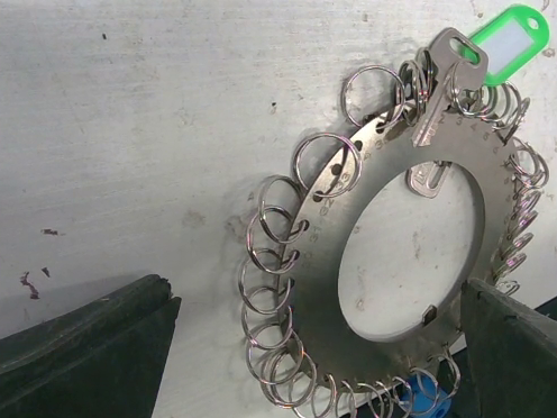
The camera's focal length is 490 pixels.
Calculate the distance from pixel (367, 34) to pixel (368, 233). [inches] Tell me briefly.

Looks like 3.0 inches.

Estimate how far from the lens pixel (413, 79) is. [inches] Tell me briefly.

The camera is 7.1 inches from pixel (413, 79).

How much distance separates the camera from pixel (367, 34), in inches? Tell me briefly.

The camera is 6.7 inches from pixel (367, 34).

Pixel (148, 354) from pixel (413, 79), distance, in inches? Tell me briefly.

5.2 inches or so.

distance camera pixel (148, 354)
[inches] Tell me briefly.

Estimated at 5.2 inches.

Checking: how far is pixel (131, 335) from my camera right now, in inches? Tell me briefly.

The depth is 4.8 inches.

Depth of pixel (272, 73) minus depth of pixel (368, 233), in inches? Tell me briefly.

-1.6 inches.

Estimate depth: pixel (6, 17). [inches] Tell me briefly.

Depth: 4.7 inches.

